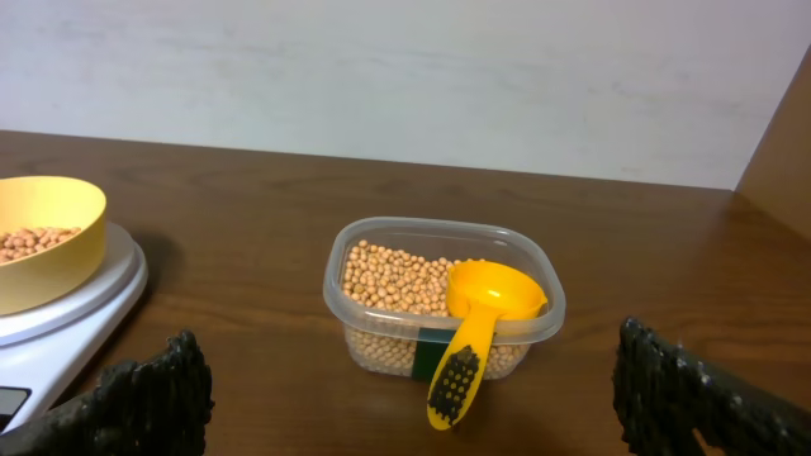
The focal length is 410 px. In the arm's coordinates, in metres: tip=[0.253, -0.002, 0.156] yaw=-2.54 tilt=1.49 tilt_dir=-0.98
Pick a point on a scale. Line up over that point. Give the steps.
Scale: at (55, 335)
Where the gripper would land: below the picture
Offset right in the picture ≈ -0.217 m
Offset up in the picture ≈ 0.131 m
Picture right, in the arm's axes = (cos(yaw), sin(yaw)) = (cos(-2.54), sin(-2.54)) = (-0.824, -0.566)
Picture up, in the arm's axes = (-sin(yaw), cos(yaw)) = (0.566, -0.824)
Move = offset right * picture right + offset up * picture up = -0.217 * (-0.824, -0.566) + 0.131 * (0.566, -0.824) = (0.253, 0.015) m
New position = tip + move = (0.253, -0.002) + (0.253, 0.015) = (0.506, 0.013) m
Distance to move = sqrt(0.253^2 + 0.015^2) = 0.253 m
Lined up already (within 0.02 m)? 0.253 >= 0.02, so no
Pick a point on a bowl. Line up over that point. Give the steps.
Bowl: at (43, 200)
Where the gripper would land: below the picture
Offset right in the picture ≈ -0.270 m
Offset up in the picture ≈ 0.214 m
Picture right, in the arm's axes = (cos(yaw), sin(yaw)) = (cos(-2.54), sin(-2.54)) = (-0.824, -0.566)
Picture up, in the arm's axes = (-sin(yaw), cos(yaw)) = (0.566, -0.824)
Move = offset right * picture right + offset up * picture up = -0.270 * (-0.824, -0.566) + 0.214 * (0.566, -0.824) = (0.344, -0.024) m
New position = tip + move = (0.253, -0.002) + (0.344, -0.024) = (0.597, -0.026) m
Distance to move = sqrt(0.344^2 + (-0.024)^2) = 0.345 m
Lined up already (within 0.02 m)? 0.345 >= 0.02, so no
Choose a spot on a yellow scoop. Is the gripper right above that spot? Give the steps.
Yellow scoop: at (494, 293)
Where the gripper would land: below the picture
Offset right in the picture ≈ 0.075 m
Offset up in the picture ≈ 0.172 m
Picture right, in the arm's axes = (cos(yaw), sin(yaw)) = (cos(-2.54), sin(-2.54)) = (-0.824, -0.566)
Picture up, in the arm's axes = (-sin(yaw), cos(yaw)) = (0.566, -0.824)
Move = offset right * picture right + offset up * picture up = 0.075 * (-0.824, -0.566) + 0.172 * (0.566, -0.824) = (0.036, -0.184) m
New position = tip + move = (0.253, -0.002) + (0.036, -0.184) = (0.289, -0.186) m
Distance to move = sqrt(0.036^2 + (-0.184)^2) = 0.187 m
Lined up (within 0.02 m)? 0.187 >= 0.02, so no
